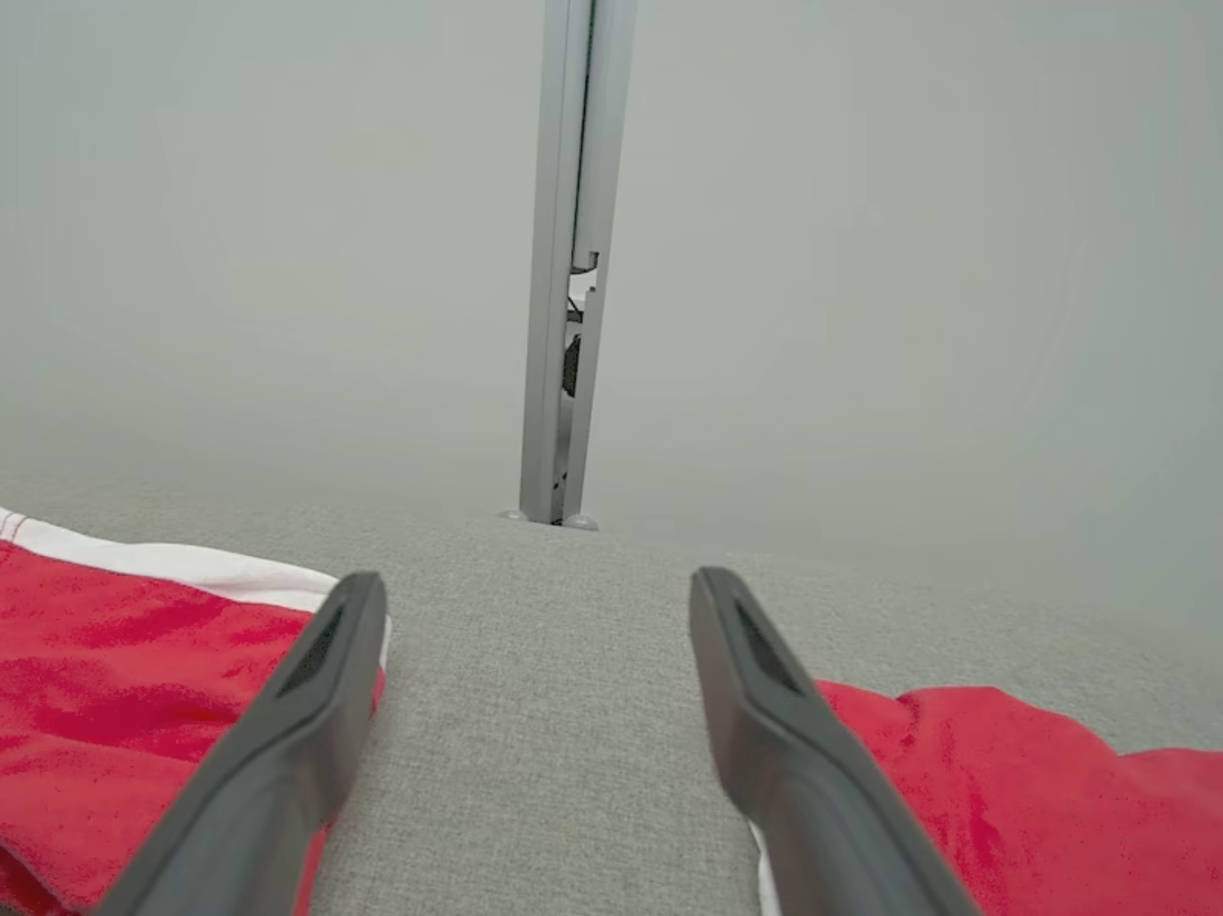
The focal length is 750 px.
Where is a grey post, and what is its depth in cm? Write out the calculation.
Position in the image: (558, 218)
Endpoints: (536, 216), (614, 221)
Span in the image = √((614 − 536)² + (221 − 216)²) = 78 px
True span ≈ 5.5 cm
Depth = focal length × true span / span in the image = 750 × 5.5 / 78 = 52.9 cm
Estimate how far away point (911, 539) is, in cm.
59.6
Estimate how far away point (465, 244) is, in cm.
56.2
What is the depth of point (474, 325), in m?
0.584
